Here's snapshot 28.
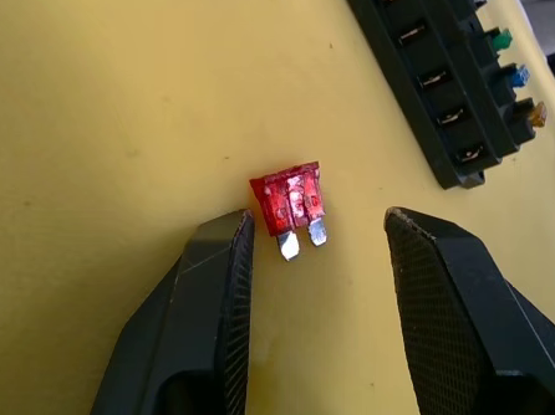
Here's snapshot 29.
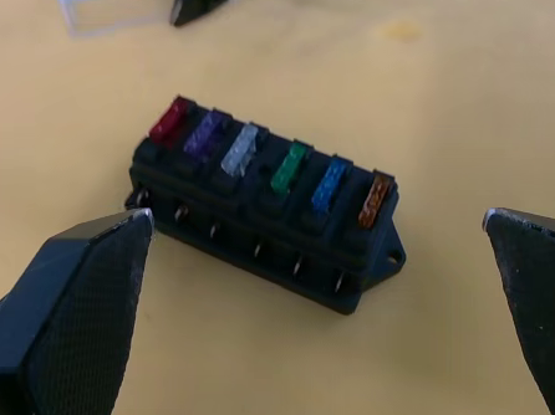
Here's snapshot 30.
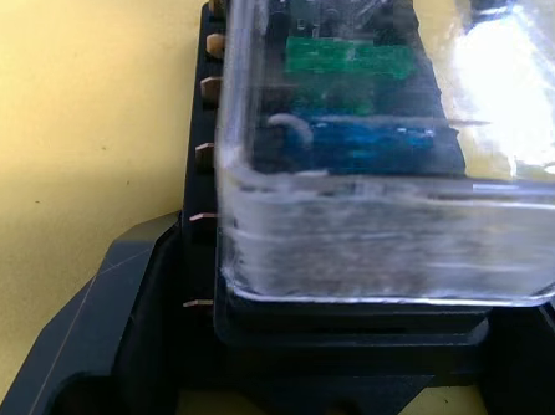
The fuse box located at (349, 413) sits 75 mm from the camera.
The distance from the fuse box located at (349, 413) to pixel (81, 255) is 57 mm.
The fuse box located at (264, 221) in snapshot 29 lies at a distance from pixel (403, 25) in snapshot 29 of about 164 mm.
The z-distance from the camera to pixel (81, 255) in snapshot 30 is 94 mm.
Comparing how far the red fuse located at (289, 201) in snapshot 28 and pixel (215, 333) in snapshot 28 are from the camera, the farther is the red fuse located at (289, 201) in snapshot 28.
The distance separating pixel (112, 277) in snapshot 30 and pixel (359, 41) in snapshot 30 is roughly 47 mm.
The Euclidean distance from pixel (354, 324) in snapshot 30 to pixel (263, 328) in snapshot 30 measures 12 mm.
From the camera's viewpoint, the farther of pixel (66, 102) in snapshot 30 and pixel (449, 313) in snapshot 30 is pixel (66, 102) in snapshot 30.
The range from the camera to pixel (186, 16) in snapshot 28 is 106 mm.
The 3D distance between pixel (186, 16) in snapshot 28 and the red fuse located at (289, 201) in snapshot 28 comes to 47 mm.
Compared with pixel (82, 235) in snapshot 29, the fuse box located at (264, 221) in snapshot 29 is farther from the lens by 90 mm.
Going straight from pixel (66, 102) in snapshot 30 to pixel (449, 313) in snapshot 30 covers 98 mm.
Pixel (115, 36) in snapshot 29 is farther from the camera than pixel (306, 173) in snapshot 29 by 78 mm.
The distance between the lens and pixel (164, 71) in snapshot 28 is 97 mm.
